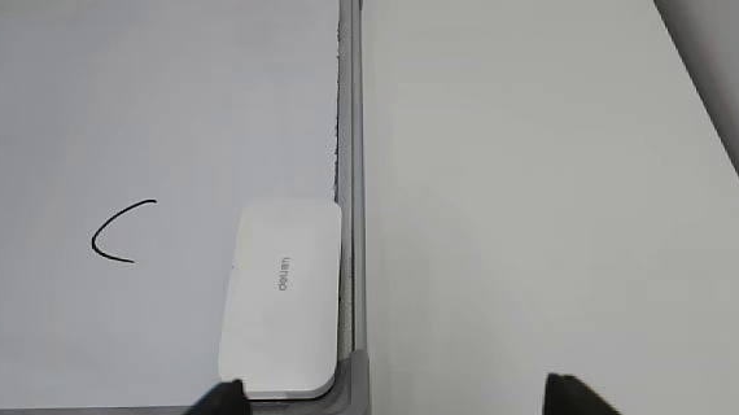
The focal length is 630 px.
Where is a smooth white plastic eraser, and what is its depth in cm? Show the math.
Pixel: (278, 343)
Endpoints: (226, 297), (337, 301)
Span in the image = √((337 - 226)² + (301 - 297)²) = 111 px
True span ≈ 6.1 cm
Depth = focal length × true span / span in the image = 630 × 6.1 / 111 = 34.6 cm
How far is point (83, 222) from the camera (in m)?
0.417
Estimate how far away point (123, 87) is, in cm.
49.8
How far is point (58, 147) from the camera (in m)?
0.457
